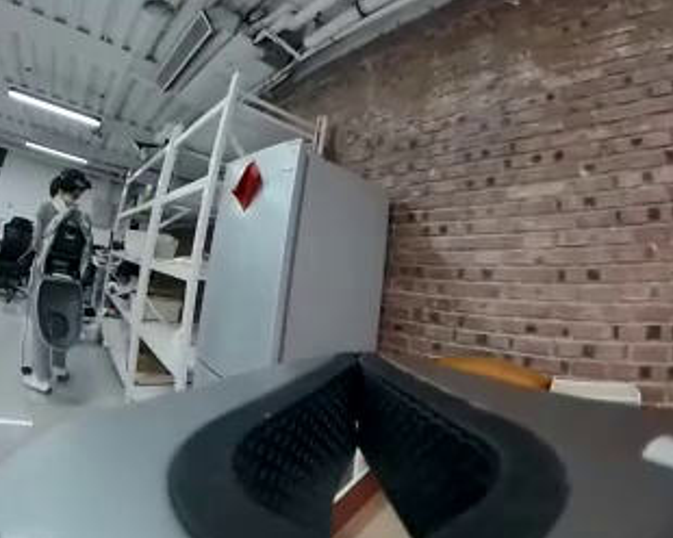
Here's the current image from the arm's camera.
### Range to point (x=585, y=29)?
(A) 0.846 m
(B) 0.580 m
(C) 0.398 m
A

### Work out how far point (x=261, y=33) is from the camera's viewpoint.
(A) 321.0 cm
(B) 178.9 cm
B

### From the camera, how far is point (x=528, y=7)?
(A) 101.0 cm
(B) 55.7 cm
A

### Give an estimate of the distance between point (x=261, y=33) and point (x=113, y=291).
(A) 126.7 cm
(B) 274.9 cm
B

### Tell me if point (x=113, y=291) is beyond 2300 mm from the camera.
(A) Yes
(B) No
A

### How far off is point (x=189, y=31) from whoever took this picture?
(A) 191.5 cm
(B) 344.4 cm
A

